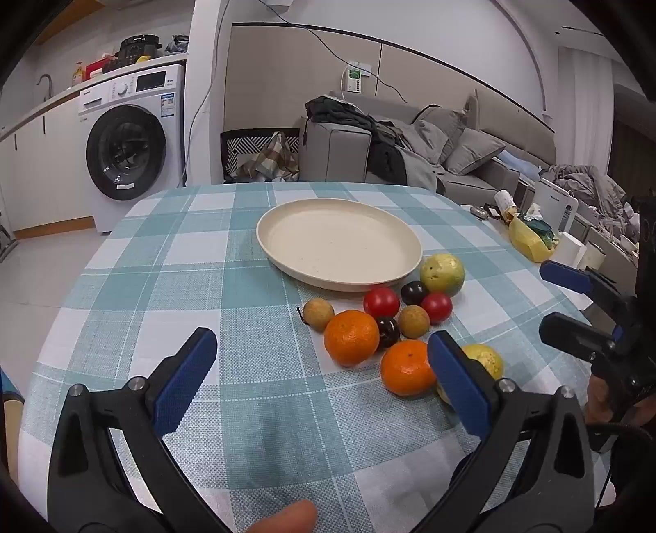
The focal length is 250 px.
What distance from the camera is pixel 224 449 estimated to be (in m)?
0.111

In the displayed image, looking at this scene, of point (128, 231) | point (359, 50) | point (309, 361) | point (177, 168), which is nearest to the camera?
point (309, 361)

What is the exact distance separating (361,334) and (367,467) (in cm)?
9.2

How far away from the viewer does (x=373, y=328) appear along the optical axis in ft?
0.551

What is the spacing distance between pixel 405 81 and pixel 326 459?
2010 mm

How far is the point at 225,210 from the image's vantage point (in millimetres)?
374

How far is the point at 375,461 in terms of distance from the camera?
0.114 metres

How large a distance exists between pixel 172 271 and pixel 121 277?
6.8cm

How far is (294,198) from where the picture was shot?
17.20 inches

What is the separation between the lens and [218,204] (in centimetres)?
38.9

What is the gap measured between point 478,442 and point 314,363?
0.143m

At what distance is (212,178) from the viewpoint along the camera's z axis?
1162 millimetres

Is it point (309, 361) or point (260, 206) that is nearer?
point (309, 361)

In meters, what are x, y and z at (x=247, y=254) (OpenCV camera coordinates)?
(-0.084, -0.002, 0.282)

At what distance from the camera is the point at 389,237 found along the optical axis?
1.105 ft

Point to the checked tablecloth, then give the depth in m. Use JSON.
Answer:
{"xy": [254, 410], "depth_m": 0.138}

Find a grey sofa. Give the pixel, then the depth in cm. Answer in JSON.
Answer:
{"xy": [471, 187], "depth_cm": 119.3}

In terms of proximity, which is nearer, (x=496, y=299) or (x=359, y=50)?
(x=496, y=299)

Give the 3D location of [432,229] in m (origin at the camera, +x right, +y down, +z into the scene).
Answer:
(0.188, -0.046, 0.393)
